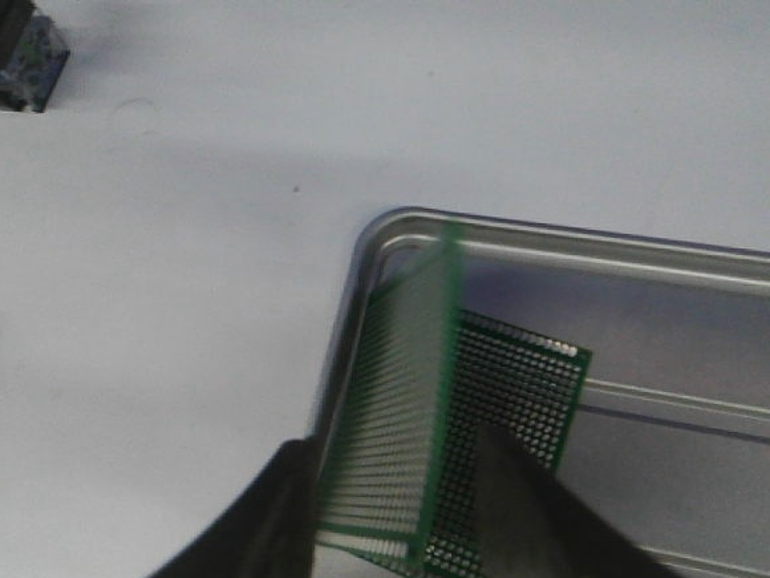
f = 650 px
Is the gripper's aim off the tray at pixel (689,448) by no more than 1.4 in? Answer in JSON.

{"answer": false}

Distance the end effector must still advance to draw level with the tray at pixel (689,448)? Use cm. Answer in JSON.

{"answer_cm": 6.3}

